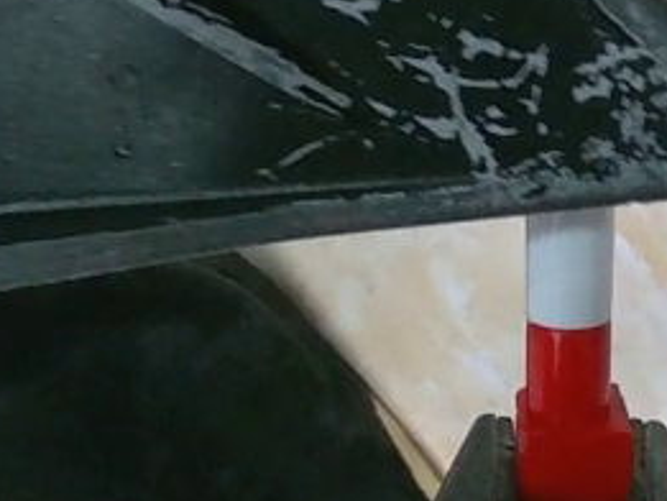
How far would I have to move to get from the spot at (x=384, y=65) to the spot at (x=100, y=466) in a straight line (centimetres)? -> approx 32.7 cm
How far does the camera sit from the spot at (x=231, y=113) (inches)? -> About 3.8 in.
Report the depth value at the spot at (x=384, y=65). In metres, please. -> Maybe 0.093 m.
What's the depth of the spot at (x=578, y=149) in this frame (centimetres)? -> Approximately 9.5 cm.
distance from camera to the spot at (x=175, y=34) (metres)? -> Looks like 0.093 m.
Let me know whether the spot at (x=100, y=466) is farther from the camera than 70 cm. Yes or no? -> No.
